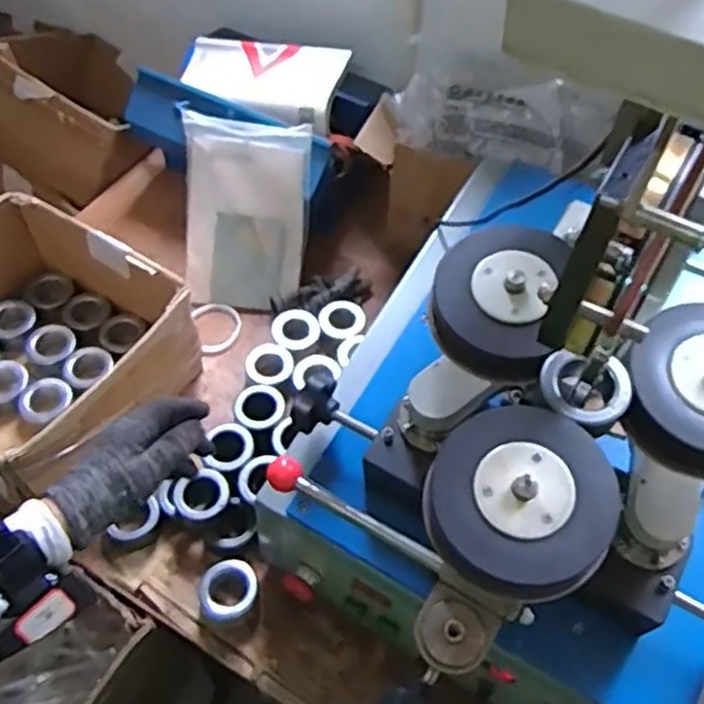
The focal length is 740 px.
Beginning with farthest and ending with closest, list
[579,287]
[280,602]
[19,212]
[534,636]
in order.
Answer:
[19,212] → [280,602] → [534,636] → [579,287]

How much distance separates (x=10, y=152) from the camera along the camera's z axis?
130.3 cm

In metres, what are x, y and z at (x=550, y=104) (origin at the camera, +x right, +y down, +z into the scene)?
(0.272, -0.339, 1.016)

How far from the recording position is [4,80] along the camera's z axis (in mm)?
1233

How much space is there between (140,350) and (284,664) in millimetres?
405

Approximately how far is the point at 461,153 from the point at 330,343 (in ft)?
1.089

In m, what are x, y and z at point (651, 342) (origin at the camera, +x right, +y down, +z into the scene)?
(0.240, -0.007, 0.595)

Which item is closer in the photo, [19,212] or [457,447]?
[457,447]

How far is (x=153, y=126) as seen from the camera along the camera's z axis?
3.748 ft

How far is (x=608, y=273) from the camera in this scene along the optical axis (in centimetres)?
53.1

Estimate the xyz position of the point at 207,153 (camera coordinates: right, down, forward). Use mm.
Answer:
(-209, -288, 1074)

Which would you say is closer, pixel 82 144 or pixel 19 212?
pixel 19 212

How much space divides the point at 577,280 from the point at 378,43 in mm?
744

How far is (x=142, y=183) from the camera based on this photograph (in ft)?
4.212

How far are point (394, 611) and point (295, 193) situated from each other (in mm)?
594

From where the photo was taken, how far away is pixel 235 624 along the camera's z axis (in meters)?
0.878

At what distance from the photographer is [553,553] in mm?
509

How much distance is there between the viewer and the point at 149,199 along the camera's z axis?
1.273m

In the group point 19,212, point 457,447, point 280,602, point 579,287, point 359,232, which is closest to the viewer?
point 579,287

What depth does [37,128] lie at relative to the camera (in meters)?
1.263

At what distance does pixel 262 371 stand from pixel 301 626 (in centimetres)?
34.8

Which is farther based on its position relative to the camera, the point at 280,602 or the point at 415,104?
the point at 415,104

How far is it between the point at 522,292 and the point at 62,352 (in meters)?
0.685
